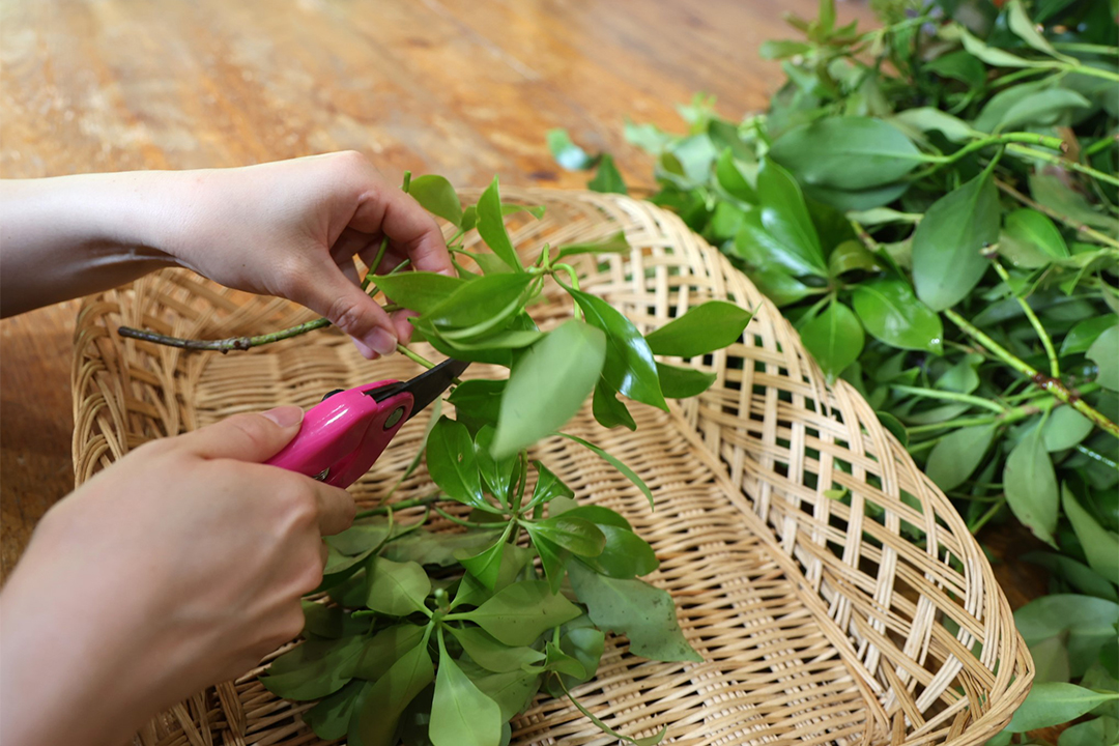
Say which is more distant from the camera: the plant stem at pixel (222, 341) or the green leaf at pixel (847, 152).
The green leaf
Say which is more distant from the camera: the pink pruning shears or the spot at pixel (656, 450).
The spot at pixel (656, 450)
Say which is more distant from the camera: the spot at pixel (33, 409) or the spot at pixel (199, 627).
The spot at pixel (33, 409)
